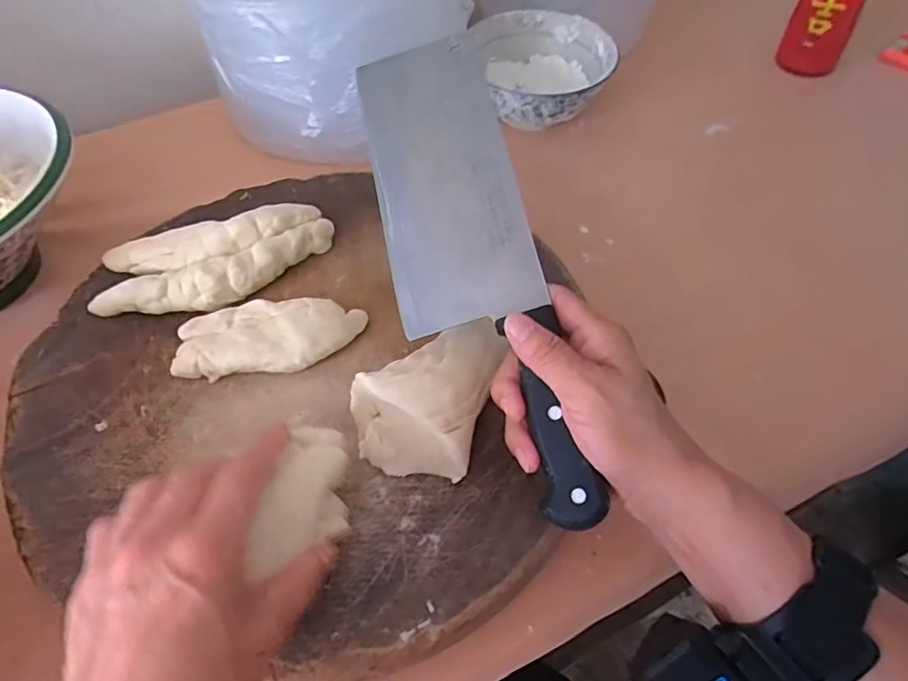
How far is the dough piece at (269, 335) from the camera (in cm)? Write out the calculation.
Edges: (177, 347), (367, 325)
Real span ≈ 11.9 cm
Span in pixels = √((367 - 177)² + (347 - 325)²) = 191 px
Focal length ≈ 580 px
Distance = focal length × real span / span in pixels = 580 × 11.9 / 191 = 36.1 cm
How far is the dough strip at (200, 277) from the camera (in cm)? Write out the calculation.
Edges: (87, 309), (335, 230)
Real span ≈ 17.5 cm
Span in pixels = √((335 - 87)² + (309 - 230)²) = 260 px
Distance = focal length × real span / span in pixels = 580 × 17.5 / 260 = 39.0 cm
